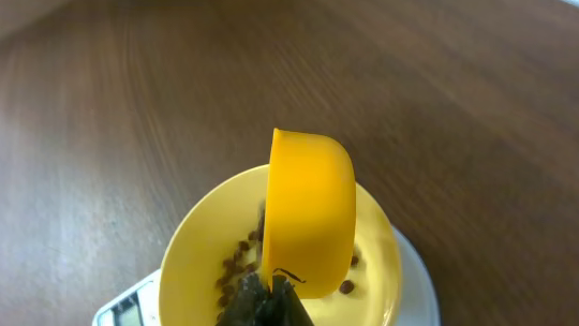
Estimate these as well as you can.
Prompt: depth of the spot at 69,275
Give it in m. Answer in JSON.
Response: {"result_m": 0.30}

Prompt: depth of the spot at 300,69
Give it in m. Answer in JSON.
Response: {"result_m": 0.38}

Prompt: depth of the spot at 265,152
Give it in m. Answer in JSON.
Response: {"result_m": 0.32}

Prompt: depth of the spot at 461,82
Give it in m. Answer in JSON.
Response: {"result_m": 0.31}

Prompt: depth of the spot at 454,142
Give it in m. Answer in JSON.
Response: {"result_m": 0.28}

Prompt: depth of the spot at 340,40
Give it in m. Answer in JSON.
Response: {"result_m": 0.39}

